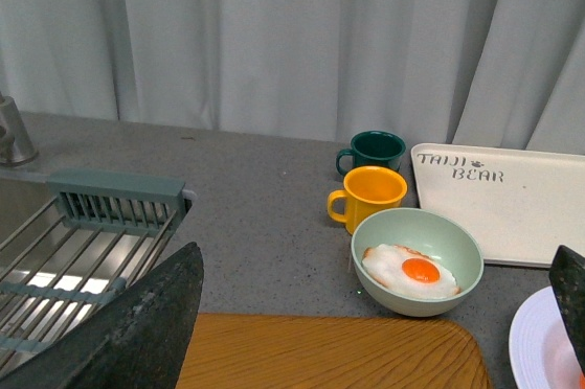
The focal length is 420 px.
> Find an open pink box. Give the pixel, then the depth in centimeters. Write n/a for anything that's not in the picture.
n/a
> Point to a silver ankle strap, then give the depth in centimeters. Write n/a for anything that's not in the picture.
n/a
> Find a wooden tray and give the pixel. Write n/a for anything that's not in the picture.
column 325, row 375
